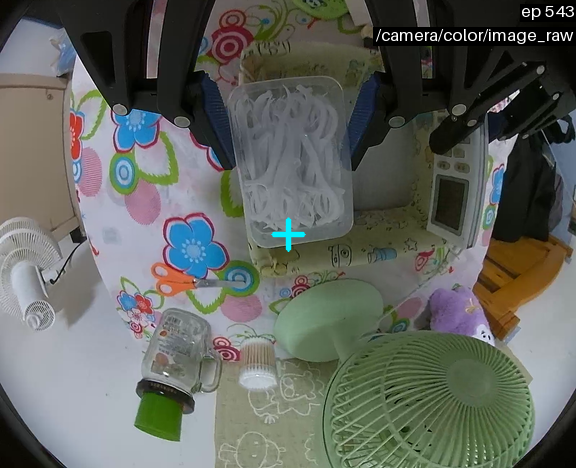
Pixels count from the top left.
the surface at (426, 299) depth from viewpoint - 335 mm
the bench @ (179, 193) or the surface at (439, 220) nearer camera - The surface at (439, 220)
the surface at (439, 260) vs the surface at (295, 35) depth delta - 131 mm
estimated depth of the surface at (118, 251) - 232 mm
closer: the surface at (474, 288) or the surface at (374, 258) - The surface at (374, 258)
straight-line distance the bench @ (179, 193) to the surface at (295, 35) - 215 mm
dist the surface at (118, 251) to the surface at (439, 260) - 486 mm
